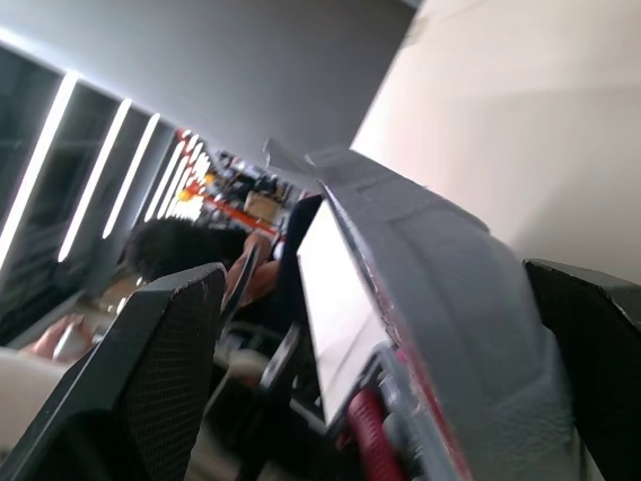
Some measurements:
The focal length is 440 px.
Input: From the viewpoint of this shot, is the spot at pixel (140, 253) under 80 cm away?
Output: Nope
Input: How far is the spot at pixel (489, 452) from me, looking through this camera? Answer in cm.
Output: Estimated at 6.6 cm.
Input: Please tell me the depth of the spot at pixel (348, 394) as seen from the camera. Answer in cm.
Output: Somewhere near 29.6 cm.
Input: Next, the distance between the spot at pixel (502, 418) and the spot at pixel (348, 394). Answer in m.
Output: Estimated: 0.243 m.
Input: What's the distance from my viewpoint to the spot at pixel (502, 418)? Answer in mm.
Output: 66 mm or so.
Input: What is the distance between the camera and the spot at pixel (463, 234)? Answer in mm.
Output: Roughly 82 mm.
